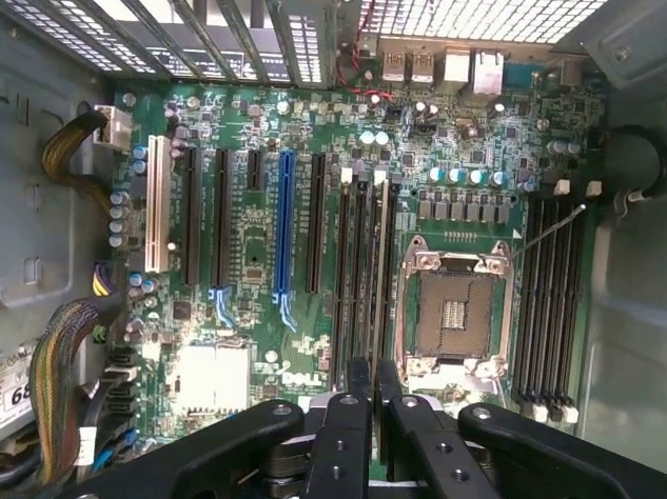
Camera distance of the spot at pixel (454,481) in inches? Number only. 2.9
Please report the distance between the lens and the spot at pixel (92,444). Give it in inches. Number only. 9.0
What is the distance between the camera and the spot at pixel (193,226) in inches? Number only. 10.4
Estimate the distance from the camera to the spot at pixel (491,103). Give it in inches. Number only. 10.5
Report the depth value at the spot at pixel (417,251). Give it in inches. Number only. 10.7
